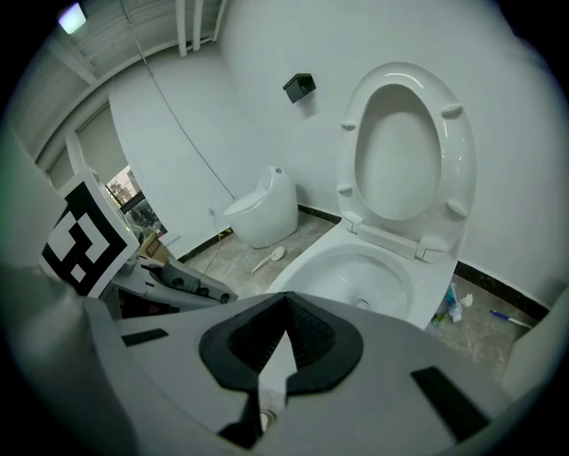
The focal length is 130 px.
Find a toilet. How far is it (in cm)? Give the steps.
Pixel: (261, 217)
Opposite edges: (241, 240), (294, 184)
Apparent span = √((294 - 241)² + (240 - 184)²) = 77 px
True span ≈ 66.8 cm
Depth = focal length × true span / apparent span = 130 × 66.8 / 77 = 112.8 cm
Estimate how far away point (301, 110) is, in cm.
77.3
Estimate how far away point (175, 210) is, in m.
1.405
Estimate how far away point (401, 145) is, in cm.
24.4
